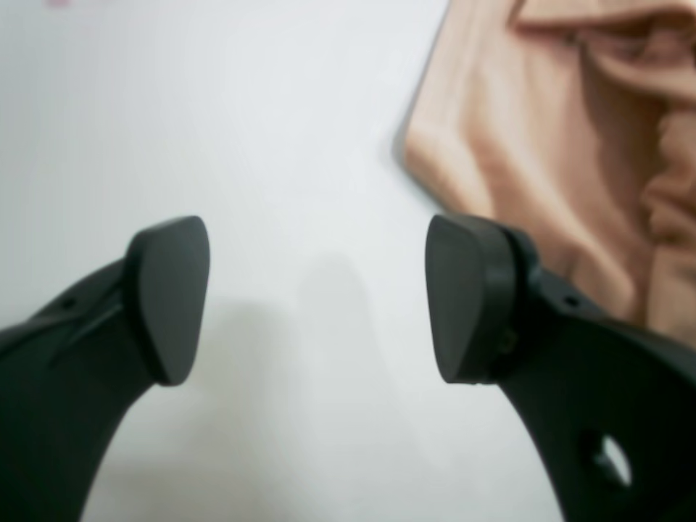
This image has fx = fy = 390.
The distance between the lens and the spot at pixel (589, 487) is 68 mm.
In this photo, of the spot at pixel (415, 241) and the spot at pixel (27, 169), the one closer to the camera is the spot at pixel (415, 241).
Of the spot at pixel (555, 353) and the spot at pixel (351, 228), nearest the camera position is the spot at pixel (555, 353).
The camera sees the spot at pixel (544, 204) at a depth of 167 mm.
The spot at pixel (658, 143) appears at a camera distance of 182 mm.
